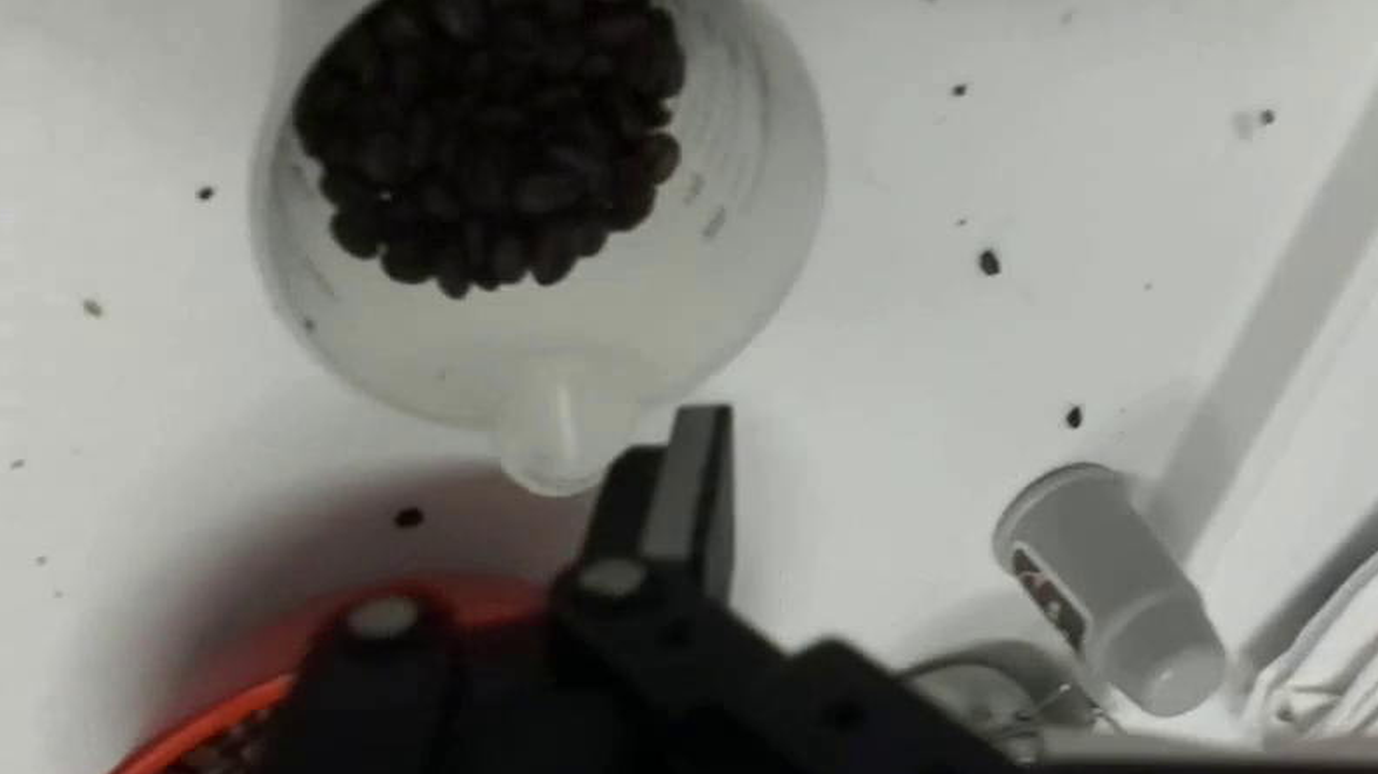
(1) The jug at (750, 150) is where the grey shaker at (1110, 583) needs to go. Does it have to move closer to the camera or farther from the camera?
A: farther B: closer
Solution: B
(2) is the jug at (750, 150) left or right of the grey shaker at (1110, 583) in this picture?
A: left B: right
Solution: A
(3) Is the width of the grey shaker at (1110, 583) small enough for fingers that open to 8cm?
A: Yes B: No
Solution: A
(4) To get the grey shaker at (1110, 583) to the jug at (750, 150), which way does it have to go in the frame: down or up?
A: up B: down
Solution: A
